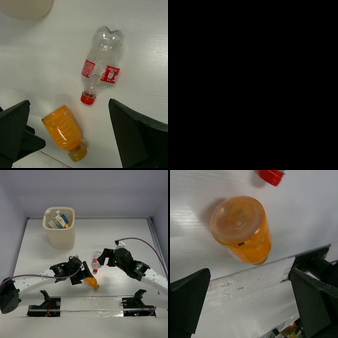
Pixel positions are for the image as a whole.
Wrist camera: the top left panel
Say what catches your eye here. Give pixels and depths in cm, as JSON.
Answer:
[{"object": "red-labelled bottle", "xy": [101, 71], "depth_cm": 26.4}]

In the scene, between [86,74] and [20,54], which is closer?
[86,74]

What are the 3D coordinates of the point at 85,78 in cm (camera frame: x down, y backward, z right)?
(-1.1, -28.0, 0.3)

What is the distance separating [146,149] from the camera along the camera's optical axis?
7.5 cm

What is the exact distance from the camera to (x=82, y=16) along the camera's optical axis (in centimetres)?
35.1

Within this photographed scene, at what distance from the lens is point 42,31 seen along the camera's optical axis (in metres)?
0.400

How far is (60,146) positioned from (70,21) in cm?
30.8

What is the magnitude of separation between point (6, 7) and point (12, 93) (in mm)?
249

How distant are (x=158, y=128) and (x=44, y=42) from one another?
1.250 feet

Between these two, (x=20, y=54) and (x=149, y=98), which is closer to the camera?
(x=149, y=98)

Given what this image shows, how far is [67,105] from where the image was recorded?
0.350 metres

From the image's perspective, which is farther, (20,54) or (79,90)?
(20,54)

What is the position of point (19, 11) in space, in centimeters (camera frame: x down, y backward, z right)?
(-19.0, -35.1, -17.1)

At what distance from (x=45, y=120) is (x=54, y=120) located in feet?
0.069

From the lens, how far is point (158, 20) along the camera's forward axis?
28.4 cm

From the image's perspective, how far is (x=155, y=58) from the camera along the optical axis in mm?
281

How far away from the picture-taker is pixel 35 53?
15.96 inches

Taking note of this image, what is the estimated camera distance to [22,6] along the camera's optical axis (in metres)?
0.328
